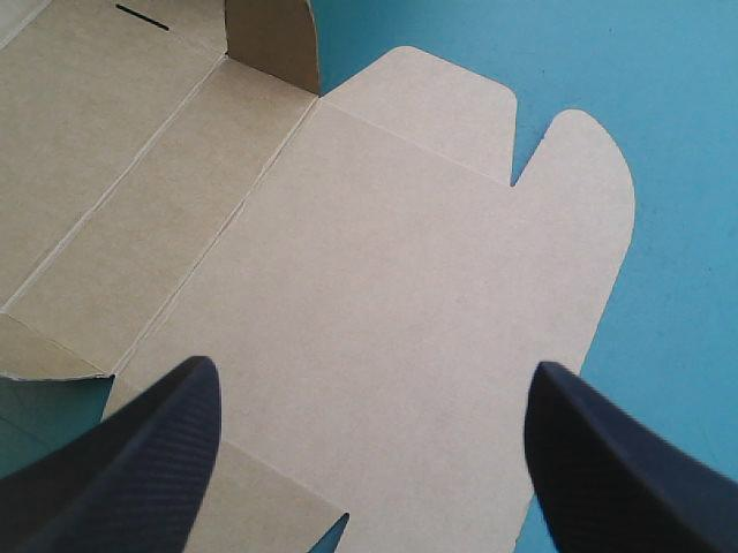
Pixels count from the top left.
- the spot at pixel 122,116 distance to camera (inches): 18.7
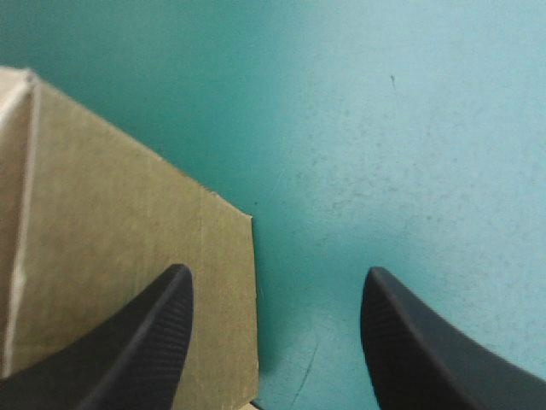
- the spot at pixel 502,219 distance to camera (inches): 9.5
